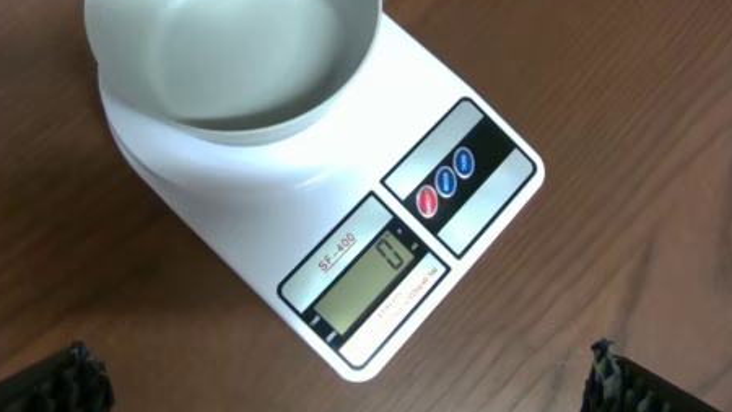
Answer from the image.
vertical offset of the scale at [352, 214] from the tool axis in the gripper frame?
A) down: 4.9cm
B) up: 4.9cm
A
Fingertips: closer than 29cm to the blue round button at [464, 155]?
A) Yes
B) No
A
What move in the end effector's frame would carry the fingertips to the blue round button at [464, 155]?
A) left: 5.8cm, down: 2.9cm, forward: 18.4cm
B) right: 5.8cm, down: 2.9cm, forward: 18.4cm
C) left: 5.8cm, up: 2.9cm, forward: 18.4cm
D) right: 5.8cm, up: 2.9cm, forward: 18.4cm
B
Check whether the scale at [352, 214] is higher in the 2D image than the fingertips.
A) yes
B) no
A
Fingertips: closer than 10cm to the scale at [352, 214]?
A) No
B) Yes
A
